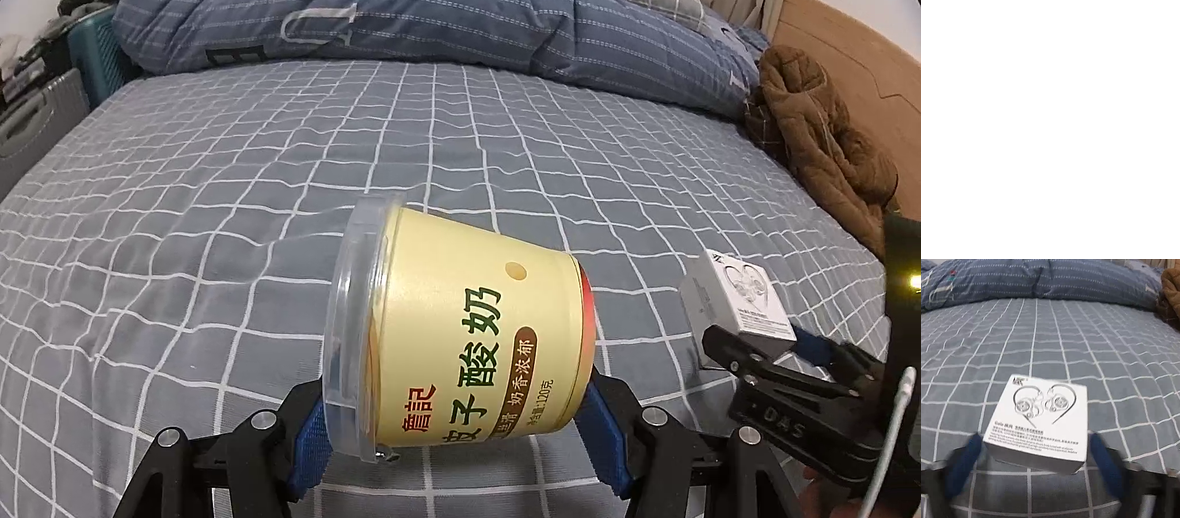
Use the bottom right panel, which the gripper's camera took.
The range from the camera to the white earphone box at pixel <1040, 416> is 110mm.
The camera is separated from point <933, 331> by 335mm.
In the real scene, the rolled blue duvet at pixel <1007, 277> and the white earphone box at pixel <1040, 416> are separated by 566mm, point to point.
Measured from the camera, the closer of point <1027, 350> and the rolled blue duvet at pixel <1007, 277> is point <1027, 350>.
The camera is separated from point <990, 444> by 92mm.
